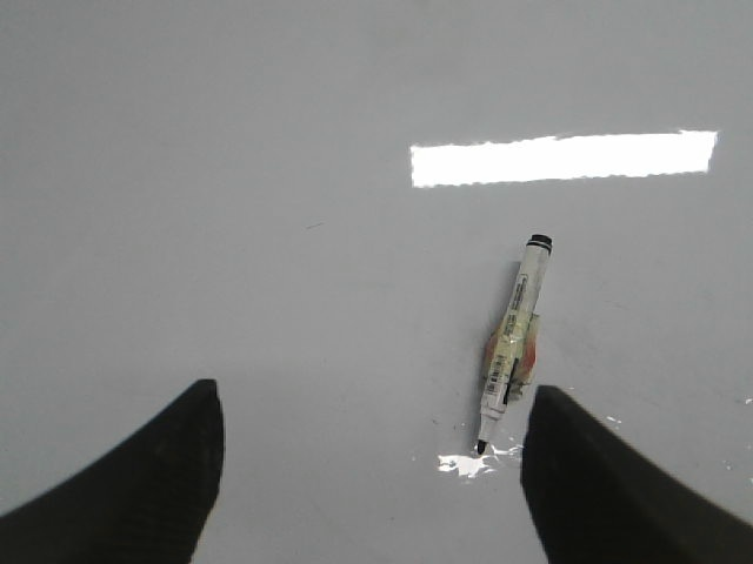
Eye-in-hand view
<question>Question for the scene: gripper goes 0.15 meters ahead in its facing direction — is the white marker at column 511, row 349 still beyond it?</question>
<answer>yes</answer>
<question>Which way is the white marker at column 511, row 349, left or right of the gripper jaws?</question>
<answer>right</answer>
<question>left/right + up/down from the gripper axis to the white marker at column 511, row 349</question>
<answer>0.083 meters right; 0.099 meters down</answer>
